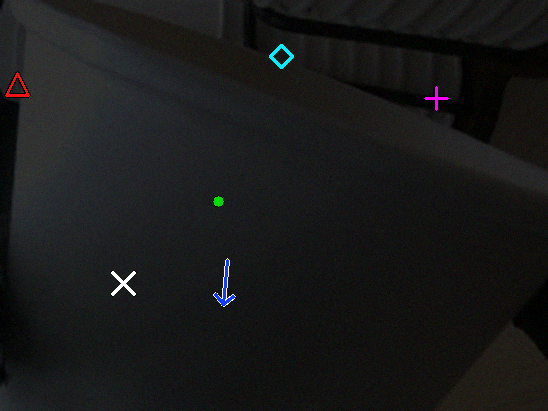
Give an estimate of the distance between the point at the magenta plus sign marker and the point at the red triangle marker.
About 0.209 m.
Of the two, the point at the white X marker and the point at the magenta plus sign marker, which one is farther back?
The point at the magenta plus sign marker.
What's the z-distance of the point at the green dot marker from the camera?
About 0.052 m.
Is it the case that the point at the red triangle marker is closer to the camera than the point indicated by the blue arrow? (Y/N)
N.
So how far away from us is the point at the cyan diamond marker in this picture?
About 0.251 m.
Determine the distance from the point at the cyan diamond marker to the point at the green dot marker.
About 0.211 m.
